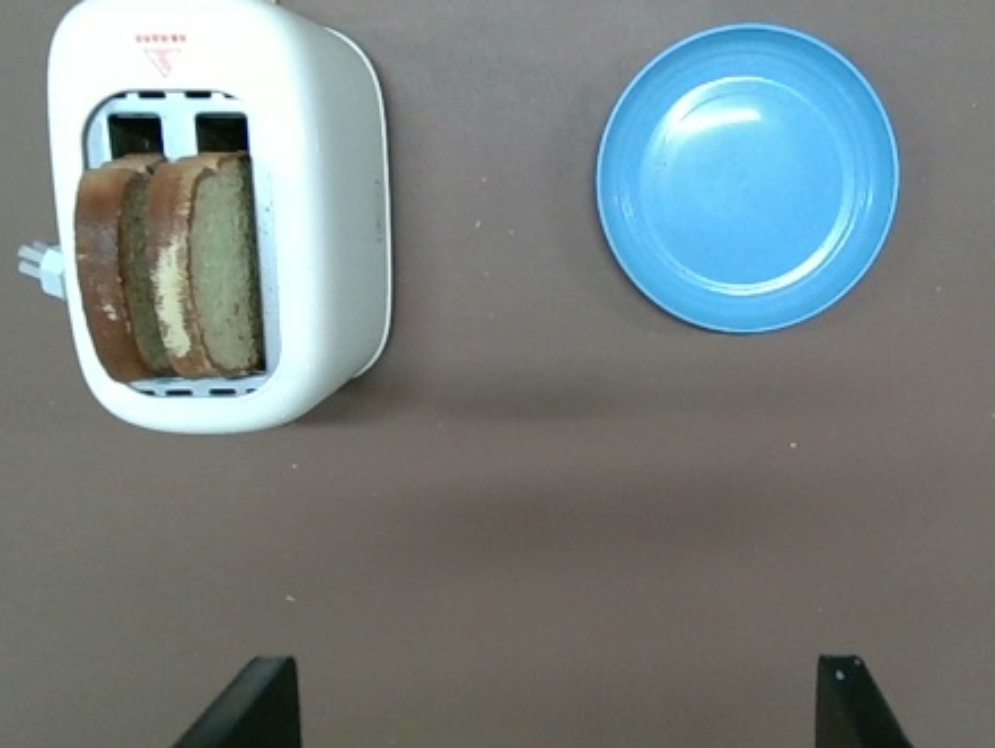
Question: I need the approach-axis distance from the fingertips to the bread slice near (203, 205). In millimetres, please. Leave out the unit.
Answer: 235

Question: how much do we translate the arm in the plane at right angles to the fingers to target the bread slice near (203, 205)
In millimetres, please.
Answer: 174 to the left and 103 up

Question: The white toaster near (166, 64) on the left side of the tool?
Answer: yes

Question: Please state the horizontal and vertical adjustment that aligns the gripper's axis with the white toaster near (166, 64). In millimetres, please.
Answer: 203 to the left and 171 up

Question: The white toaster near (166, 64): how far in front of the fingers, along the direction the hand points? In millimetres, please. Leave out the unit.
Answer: 266

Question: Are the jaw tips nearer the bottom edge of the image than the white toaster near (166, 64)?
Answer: yes

